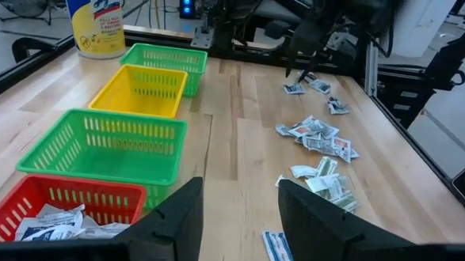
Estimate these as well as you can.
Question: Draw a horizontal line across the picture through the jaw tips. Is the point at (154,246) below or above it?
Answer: below

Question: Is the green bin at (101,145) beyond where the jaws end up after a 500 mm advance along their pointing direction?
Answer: no

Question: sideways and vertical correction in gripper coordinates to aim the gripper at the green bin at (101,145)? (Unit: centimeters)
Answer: 17.2 cm left, 6.4 cm down

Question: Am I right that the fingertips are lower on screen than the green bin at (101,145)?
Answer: yes

